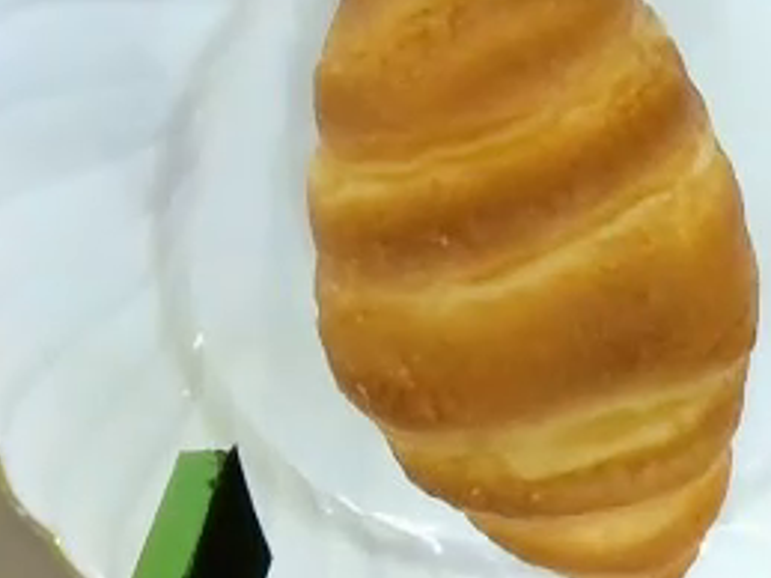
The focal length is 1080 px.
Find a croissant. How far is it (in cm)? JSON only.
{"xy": [534, 287], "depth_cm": 14.6}
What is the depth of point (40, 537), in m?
0.20
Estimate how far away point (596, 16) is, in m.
0.15
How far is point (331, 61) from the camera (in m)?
0.16
